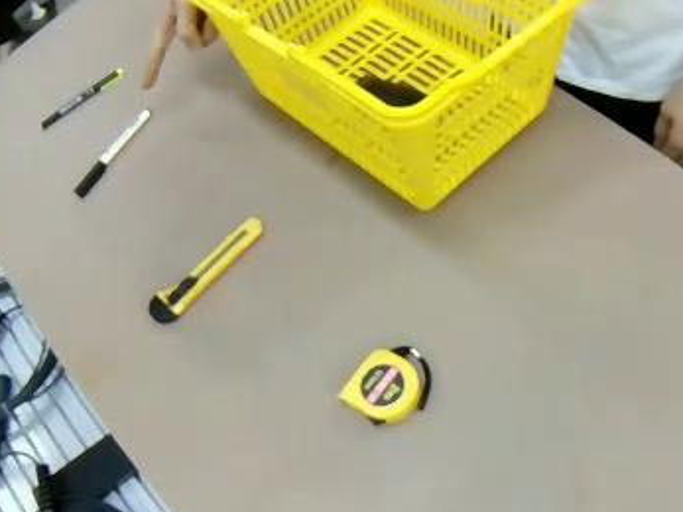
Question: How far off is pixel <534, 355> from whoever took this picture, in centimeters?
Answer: 61.1 centimeters

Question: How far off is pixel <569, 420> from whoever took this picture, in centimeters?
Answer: 57.5 centimeters

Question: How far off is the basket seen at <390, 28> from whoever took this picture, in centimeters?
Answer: 85.2 centimeters

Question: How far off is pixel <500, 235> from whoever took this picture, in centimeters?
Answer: 68.0 centimeters

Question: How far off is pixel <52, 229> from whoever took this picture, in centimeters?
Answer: 81.2 centimeters

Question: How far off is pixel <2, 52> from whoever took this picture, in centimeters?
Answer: 251.2 centimeters

